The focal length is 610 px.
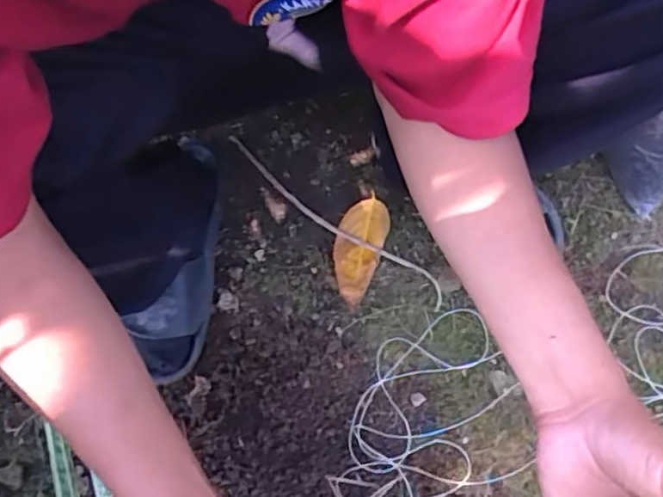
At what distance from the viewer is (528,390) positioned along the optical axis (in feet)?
1.126

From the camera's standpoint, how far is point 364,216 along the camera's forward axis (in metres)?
0.686

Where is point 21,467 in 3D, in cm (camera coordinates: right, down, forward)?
(-31.7, 22.4, 64.4)

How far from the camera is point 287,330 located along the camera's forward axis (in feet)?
2.203

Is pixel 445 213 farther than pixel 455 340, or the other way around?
pixel 455 340

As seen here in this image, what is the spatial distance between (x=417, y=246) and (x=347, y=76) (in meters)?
0.222

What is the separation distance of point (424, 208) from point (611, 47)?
0.463 feet

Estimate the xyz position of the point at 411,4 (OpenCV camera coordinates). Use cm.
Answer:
(4.0, -12.1, 30.3)

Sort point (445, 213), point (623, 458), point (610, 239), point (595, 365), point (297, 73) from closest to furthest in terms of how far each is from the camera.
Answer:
point (623, 458), point (595, 365), point (445, 213), point (610, 239), point (297, 73)

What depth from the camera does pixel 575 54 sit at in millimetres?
346

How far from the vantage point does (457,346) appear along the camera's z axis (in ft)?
2.124

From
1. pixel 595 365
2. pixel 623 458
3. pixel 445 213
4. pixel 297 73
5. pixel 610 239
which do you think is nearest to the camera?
pixel 623 458

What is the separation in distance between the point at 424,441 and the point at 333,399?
0.103 metres

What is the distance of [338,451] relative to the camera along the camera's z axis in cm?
62.1

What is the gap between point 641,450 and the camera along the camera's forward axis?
0.948 ft

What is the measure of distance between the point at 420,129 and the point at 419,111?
0.052 feet

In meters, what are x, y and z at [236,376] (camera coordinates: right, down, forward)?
(-0.099, 0.135, 0.653)

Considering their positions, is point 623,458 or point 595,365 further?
point 595,365

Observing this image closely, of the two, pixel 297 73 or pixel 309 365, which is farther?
pixel 297 73

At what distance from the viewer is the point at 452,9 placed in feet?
1.040

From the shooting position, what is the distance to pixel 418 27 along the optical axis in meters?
0.336

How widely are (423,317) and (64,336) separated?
0.387m

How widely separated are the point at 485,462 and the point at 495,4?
1.533ft
